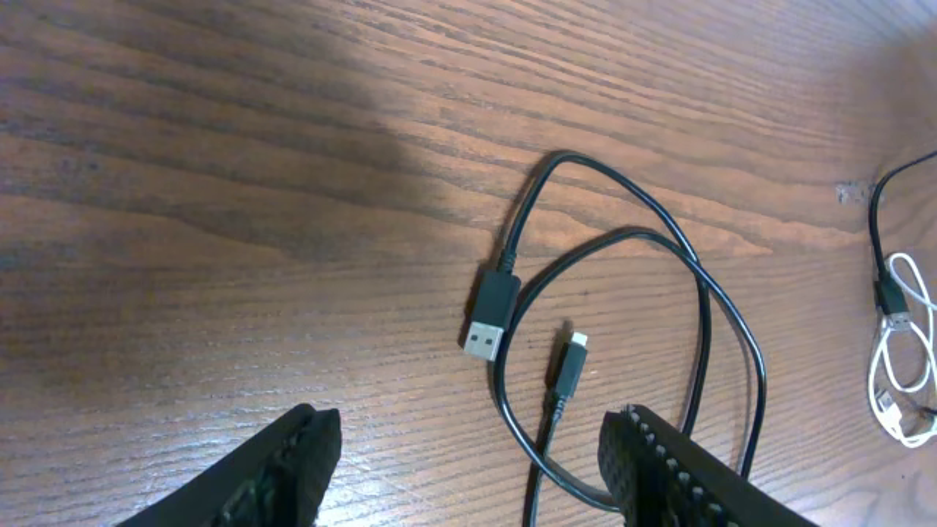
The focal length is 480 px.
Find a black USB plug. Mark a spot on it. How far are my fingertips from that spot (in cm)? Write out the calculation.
Where the fingertips would meet: pixel (467, 433), depth ≈ 9.5 cm
Black USB plug: pixel (495, 299), depth ≈ 18.2 cm
Forward = object depth - fingertip depth = 18.2 - 9.5 = 8.7 cm
Right of the fingertips ≈ 1.0 cm
Down from the fingertips ≈ -2.1 cm
Distance = √(forward² + right² + down²) = √(8.7² + 1.0² + (-2.1)²) = 9.0 cm
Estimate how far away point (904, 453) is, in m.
0.373
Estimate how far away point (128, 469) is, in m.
0.129
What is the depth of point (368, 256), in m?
0.169
